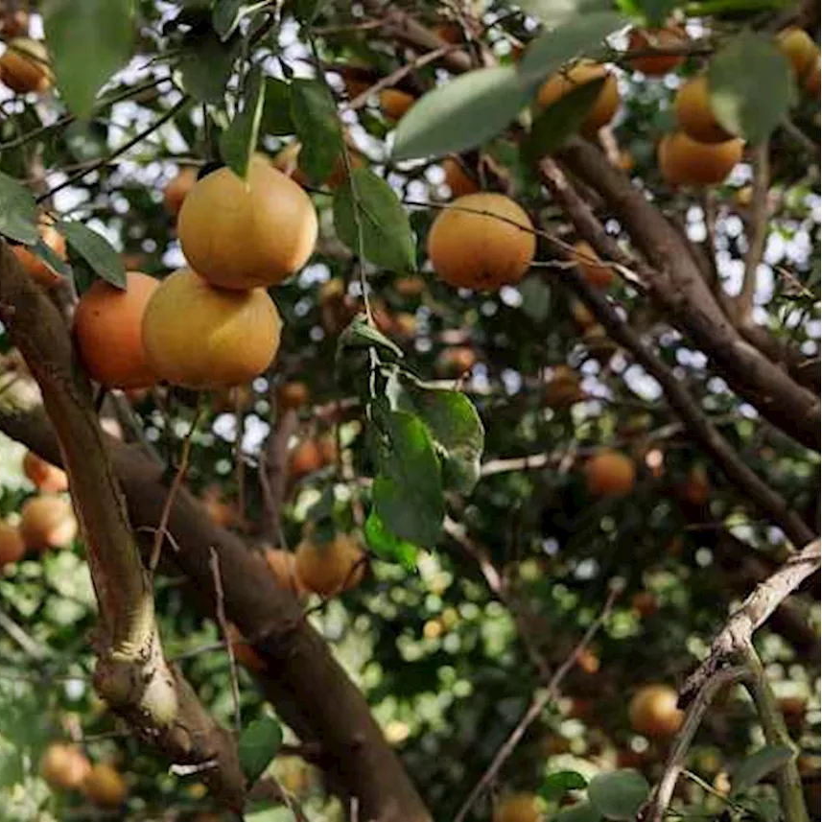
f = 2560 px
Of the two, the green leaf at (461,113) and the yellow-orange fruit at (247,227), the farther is the yellow-orange fruit.
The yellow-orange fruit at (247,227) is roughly 0.10 m across.
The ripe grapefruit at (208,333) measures 0.11 m across.
